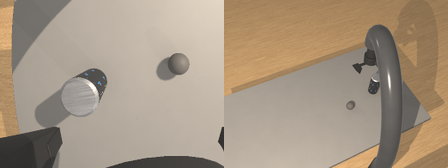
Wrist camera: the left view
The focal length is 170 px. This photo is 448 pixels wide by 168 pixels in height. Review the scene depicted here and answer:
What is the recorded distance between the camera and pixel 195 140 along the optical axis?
0.363 meters

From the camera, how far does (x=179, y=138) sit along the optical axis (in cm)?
36.3

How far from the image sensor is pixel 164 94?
34.7cm

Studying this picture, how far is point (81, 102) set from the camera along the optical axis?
219mm

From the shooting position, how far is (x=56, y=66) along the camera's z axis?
349 millimetres

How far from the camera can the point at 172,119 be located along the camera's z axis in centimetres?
35.6

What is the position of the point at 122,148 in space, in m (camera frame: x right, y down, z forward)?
(0.021, 0.146, 0.374)

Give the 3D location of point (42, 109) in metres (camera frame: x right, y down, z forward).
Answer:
(-0.156, 0.057, 0.368)

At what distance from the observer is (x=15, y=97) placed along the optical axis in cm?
36.7

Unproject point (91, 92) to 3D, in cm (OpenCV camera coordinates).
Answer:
(-2.6, 1.1, 21.6)

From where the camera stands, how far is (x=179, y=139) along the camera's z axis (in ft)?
1.193

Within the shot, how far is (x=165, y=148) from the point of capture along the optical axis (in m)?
0.370

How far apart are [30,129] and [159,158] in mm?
410
